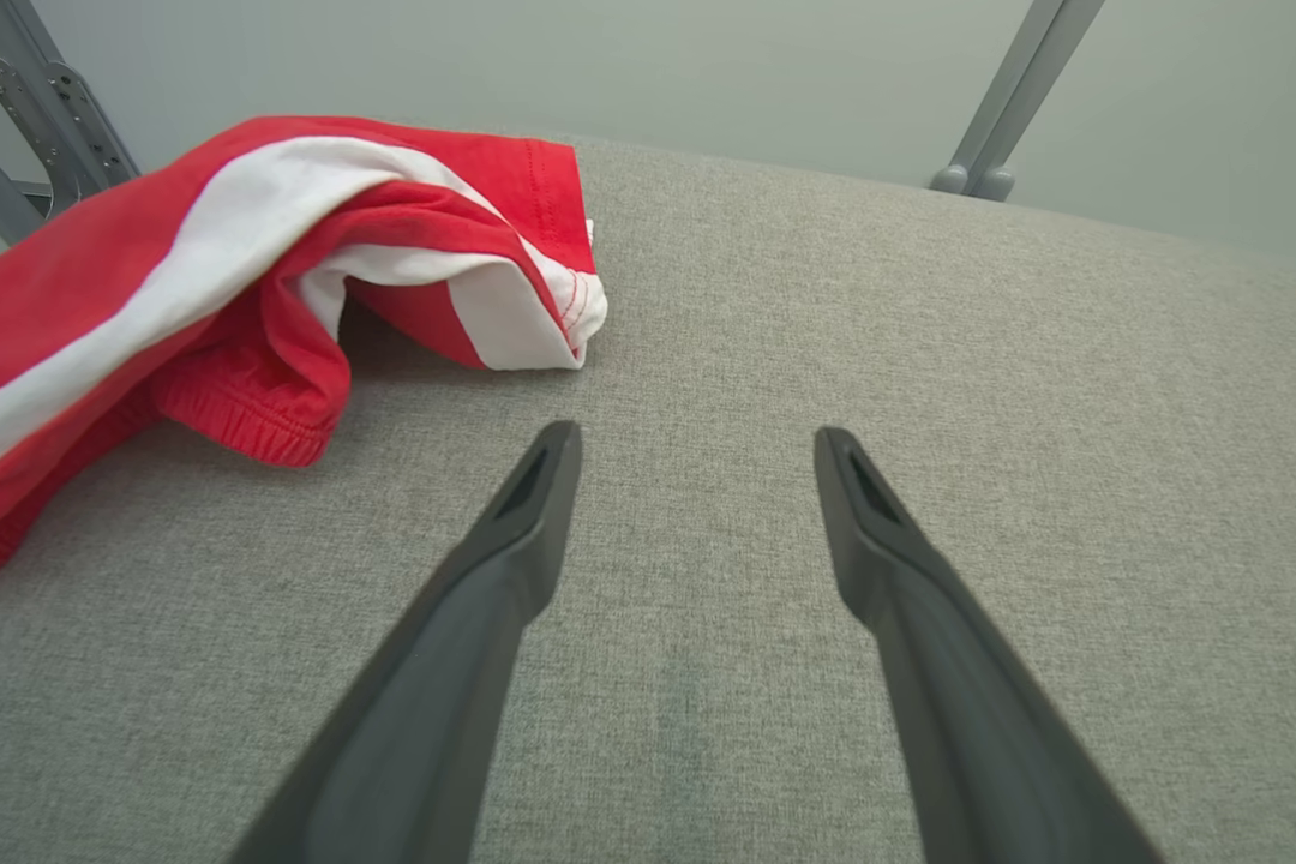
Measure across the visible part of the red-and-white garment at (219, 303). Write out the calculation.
Physical span ≈ 8.2 cm
Opposite edges: (170, 166), (276, 463)
Span in pixels = √((276 - 170)² + (463 - 166)²) = 315 px
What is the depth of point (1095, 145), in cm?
59.8
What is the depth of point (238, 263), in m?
0.136
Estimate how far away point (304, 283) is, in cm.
15.7
